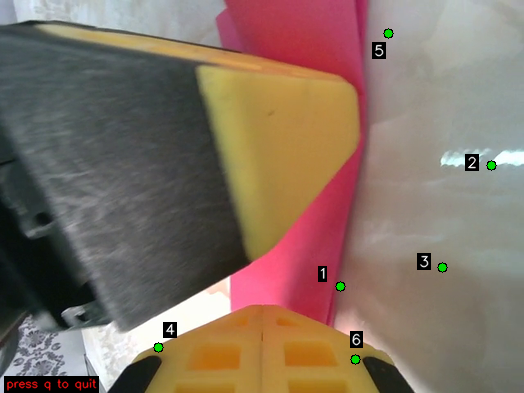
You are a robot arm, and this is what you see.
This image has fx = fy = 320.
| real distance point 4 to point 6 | 40mm |
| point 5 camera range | 72mm |
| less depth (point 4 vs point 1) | point 4 |
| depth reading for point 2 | 62mm |
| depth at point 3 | 72mm |
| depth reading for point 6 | 62mm |
